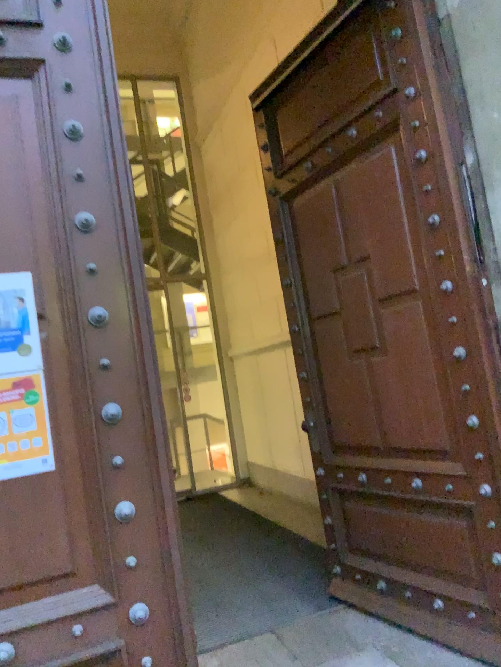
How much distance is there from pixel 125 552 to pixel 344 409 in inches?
70.8

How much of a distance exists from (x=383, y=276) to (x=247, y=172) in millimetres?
1589

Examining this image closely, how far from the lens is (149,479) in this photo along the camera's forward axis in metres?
1.75

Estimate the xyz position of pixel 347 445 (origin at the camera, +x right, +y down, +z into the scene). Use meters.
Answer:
(0.57, 0.70, 3.25)

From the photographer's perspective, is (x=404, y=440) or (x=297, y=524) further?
(x=297, y=524)

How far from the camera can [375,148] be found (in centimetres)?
280

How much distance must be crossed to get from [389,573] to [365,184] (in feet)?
6.83

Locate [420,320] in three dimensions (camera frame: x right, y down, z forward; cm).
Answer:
(82, -3, 267)

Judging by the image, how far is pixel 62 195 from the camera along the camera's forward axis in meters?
1.76

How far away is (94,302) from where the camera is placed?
5.76 feet

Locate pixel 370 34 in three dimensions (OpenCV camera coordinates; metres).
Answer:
(0.60, -1.46, 2.77)

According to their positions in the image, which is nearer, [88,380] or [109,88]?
[88,380]

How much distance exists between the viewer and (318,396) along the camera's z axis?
3387mm

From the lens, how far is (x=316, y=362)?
134 inches

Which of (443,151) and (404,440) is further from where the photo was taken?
(404,440)

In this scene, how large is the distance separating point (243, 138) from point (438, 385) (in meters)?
2.27

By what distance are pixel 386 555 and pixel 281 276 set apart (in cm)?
177

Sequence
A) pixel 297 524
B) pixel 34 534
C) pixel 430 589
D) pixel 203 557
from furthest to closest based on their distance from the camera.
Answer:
pixel 297 524 → pixel 203 557 → pixel 430 589 → pixel 34 534

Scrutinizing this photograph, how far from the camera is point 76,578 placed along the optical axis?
65.2 inches

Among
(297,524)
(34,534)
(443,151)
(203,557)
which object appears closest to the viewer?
(34,534)

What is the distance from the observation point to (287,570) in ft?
12.9

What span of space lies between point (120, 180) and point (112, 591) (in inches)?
51.0

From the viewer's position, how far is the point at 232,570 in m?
4.08
